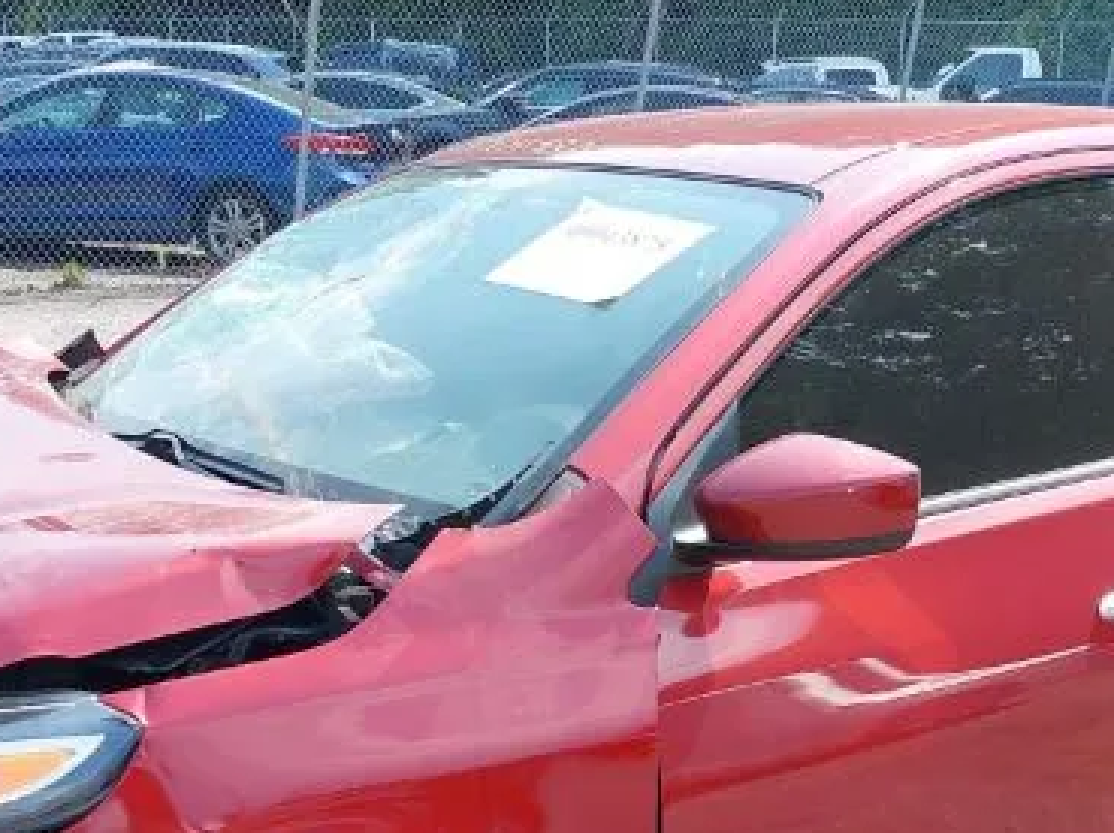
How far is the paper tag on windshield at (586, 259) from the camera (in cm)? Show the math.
Edge pixels: (487, 278), (714, 231)
Real size: about 38.5 cm
Size in the image = sqrt((714 - 487)^2 + (278 - 231)^2) = 232 px
Focal length: about 2210 px
Depth = focal length * real size / size in the image = 2210 * 38.5 / 232 = 366.7 cm
